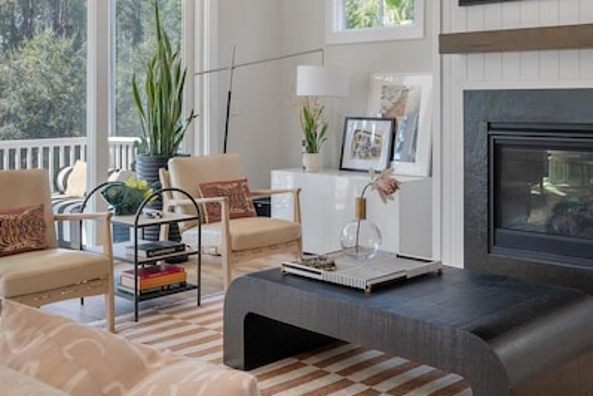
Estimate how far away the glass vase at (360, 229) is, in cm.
335.7
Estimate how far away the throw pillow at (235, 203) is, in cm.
464.8
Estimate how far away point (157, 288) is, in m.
4.039
